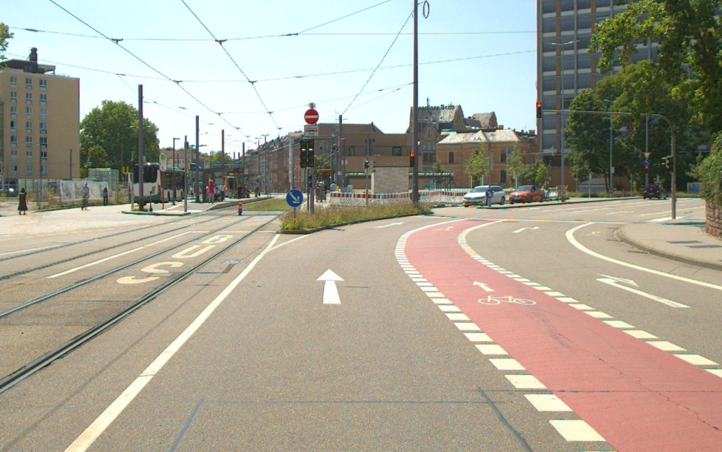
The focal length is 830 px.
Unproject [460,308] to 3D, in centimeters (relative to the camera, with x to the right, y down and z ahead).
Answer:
(133, 105, 1119)

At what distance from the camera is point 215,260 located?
18269 millimetres

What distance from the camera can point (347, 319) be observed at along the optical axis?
1032 centimetres

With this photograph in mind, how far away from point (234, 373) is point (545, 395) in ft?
8.86

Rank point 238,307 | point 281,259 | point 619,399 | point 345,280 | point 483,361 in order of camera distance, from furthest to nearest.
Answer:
point 281,259 → point 345,280 → point 238,307 → point 483,361 → point 619,399

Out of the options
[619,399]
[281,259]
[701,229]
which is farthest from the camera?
[701,229]

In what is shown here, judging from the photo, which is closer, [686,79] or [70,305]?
[70,305]

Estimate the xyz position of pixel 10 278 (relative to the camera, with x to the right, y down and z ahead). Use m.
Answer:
(-6.30, 0.90, 14.86)

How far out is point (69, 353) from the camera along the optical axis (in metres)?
8.11

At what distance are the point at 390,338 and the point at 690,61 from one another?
3170 centimetres

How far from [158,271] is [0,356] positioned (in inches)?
308

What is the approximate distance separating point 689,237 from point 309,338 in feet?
66.9

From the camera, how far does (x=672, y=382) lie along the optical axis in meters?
6.98

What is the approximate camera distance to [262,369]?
741 centimetres

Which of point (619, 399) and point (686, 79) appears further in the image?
point (686, 79)

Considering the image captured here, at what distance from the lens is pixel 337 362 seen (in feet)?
25.7

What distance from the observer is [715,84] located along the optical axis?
35838 mm

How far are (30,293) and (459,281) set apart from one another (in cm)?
697

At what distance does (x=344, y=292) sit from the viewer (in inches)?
503

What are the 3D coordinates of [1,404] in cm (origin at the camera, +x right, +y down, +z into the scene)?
(-267, 126, 619)

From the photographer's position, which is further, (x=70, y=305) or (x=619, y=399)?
(x=70, y=305)

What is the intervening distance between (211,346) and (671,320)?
19.8ft

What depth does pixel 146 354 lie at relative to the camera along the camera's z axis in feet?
26.1
